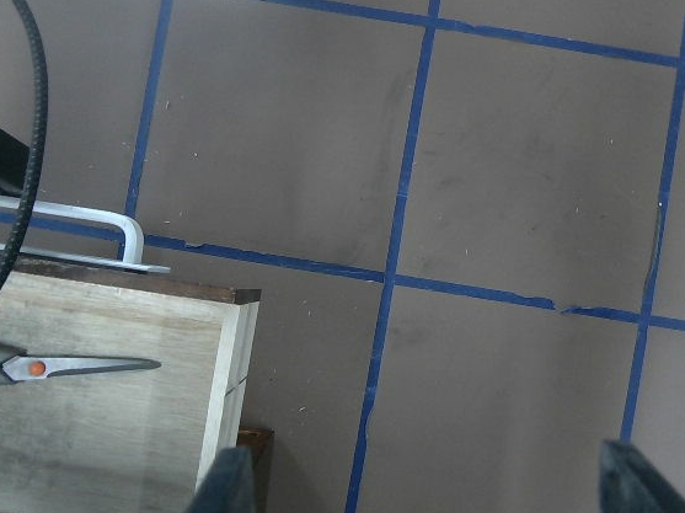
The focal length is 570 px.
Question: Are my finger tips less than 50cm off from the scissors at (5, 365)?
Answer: yes

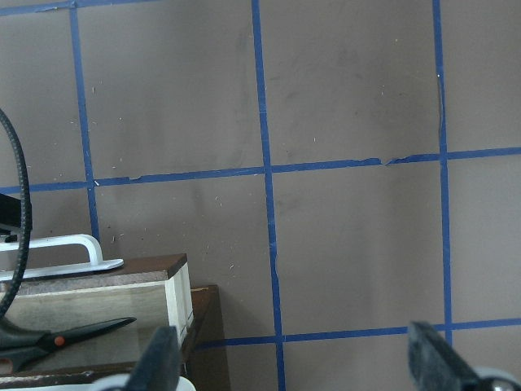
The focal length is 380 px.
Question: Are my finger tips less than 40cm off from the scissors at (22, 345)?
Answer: yes

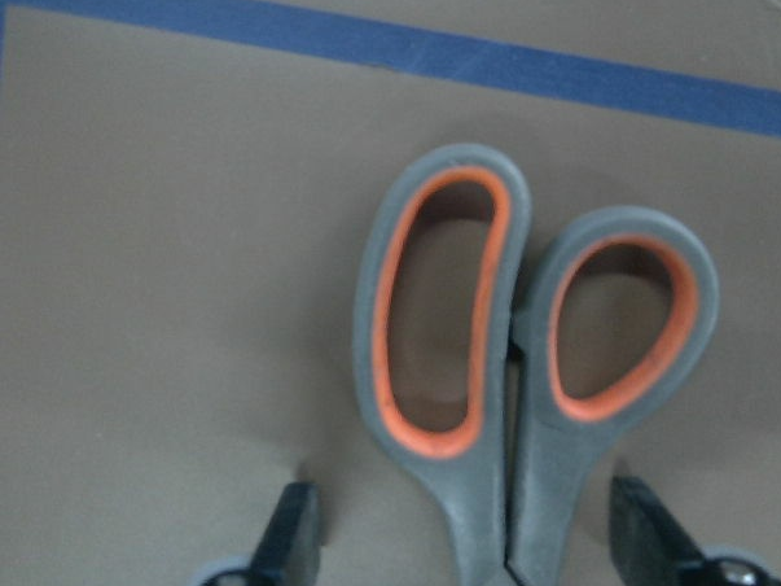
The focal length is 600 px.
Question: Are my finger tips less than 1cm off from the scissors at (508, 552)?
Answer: no

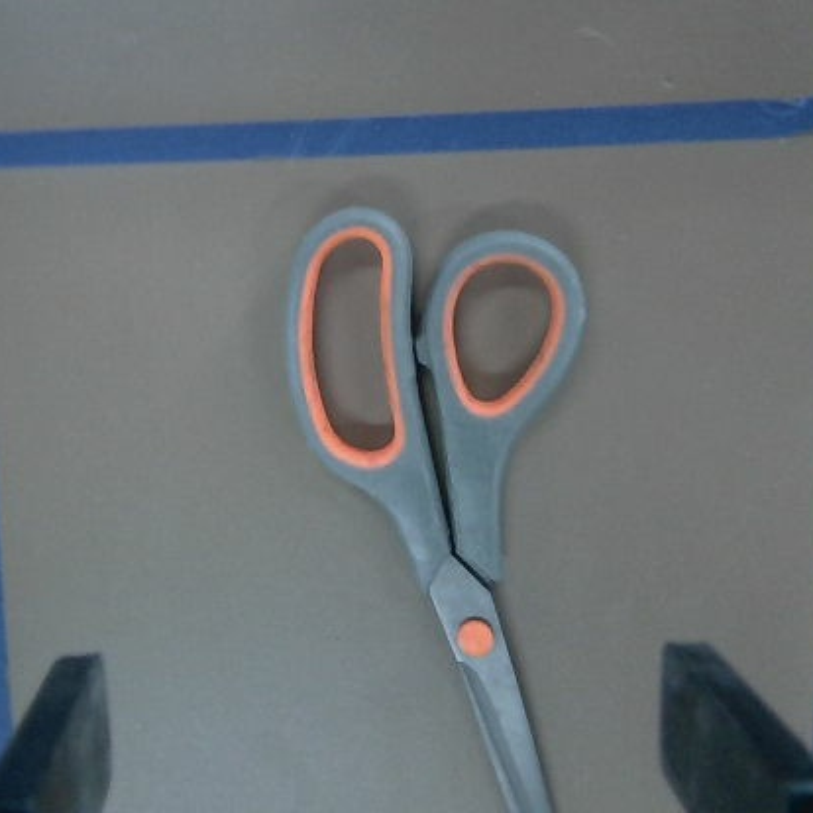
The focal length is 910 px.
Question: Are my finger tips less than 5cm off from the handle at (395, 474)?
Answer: no

